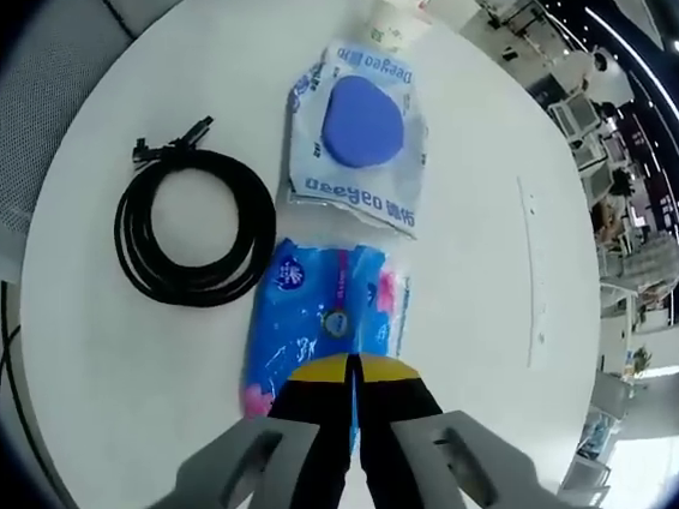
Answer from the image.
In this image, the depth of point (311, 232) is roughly 177 millimeters.
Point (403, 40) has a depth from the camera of 205 millimeters.
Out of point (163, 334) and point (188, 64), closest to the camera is point (163, 334).
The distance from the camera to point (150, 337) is 122 millimeters.
